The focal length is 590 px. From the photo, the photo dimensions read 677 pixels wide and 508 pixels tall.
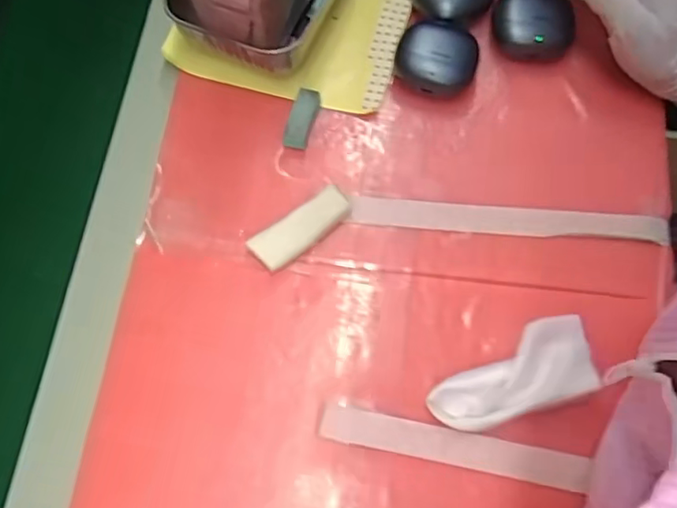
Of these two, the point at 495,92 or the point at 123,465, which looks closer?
the point at 123,465

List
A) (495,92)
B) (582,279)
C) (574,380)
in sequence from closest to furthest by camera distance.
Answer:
(574,380) < (582,279) < (495,92)

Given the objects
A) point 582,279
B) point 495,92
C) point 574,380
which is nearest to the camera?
point 574,380

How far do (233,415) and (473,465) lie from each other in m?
0.142

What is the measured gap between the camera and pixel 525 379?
1.134 feet

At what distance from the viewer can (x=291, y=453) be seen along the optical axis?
343 millimetres

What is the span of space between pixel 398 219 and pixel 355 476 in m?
0.161

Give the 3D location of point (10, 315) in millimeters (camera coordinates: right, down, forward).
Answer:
(-244, 46, 442)

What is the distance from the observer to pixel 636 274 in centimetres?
37.8

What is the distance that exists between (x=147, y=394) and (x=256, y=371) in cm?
6.7

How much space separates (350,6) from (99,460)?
355 millimetres

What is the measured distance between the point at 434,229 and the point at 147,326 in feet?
0.633

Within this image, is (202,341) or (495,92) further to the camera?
(495,92)

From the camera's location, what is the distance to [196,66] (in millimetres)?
425

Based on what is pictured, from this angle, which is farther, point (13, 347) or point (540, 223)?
point (13, 347)

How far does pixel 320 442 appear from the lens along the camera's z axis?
34.6 cm

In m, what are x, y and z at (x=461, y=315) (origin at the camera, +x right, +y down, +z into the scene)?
(0.077, 0.039, 0.372)

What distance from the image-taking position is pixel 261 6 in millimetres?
372

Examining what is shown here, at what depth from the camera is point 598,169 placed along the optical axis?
1.321 feet

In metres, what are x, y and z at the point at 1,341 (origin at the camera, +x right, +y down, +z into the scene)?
(-0.249, 0.065, 0.440)

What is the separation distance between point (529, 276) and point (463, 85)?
0.454ft

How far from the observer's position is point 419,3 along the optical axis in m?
0.426

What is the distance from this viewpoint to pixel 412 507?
1.103 ft
